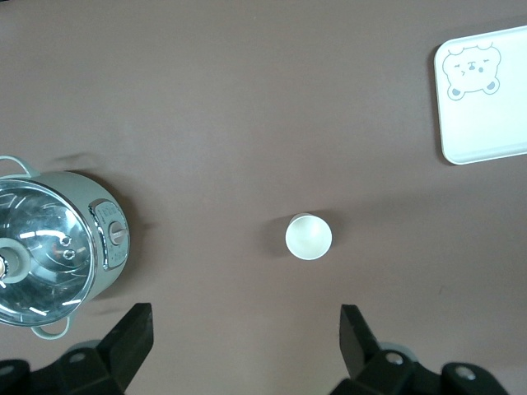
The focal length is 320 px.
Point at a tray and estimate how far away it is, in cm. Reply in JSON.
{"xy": [480, 69], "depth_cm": 57.0}
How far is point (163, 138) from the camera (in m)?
0.60
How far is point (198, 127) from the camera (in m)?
0.60
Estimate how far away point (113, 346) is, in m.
0.12
